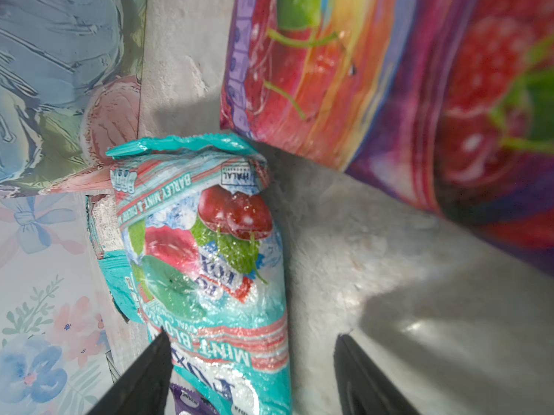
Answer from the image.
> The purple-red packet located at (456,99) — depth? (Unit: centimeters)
5.1 centimeters.
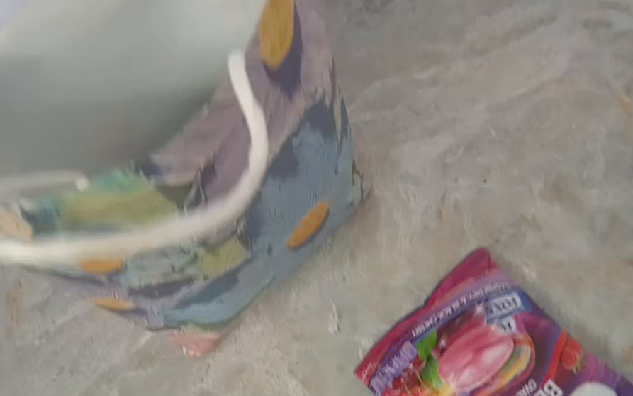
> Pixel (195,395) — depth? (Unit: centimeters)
37.5 centimeters.
